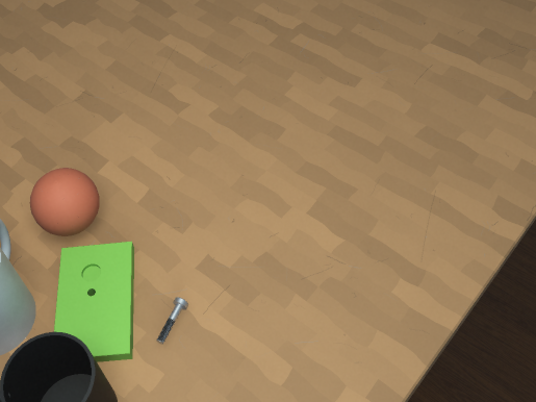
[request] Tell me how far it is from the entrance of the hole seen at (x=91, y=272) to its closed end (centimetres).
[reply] 0.4 centimetres
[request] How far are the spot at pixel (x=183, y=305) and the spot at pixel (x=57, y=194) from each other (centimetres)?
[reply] 17.2 centimetres
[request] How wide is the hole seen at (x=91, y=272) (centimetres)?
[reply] 2.0 centimetres
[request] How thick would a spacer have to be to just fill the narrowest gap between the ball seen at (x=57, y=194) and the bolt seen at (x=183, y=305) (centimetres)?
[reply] 12.4 centimetres
